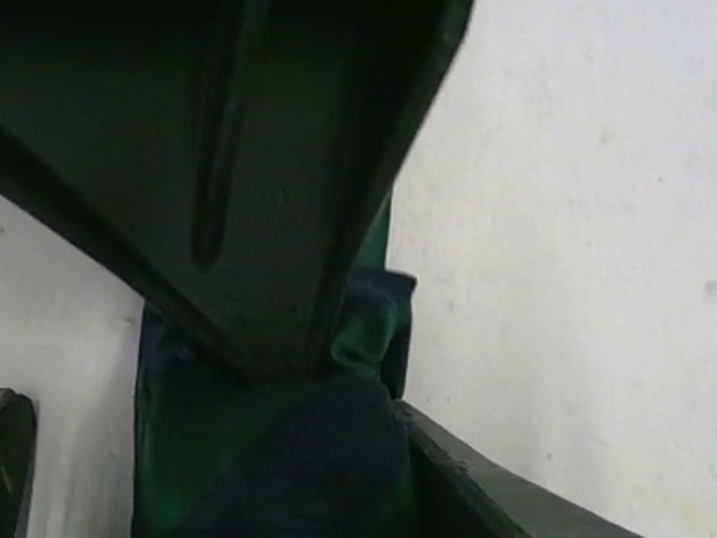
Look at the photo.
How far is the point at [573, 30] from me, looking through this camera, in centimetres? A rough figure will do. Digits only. 21
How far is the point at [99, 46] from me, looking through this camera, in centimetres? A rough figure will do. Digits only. 8
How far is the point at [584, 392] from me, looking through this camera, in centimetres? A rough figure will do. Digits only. 18
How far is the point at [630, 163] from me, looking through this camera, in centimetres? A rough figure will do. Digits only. 20
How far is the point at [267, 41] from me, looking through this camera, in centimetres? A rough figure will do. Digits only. 9
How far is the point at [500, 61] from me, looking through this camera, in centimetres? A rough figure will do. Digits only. 20
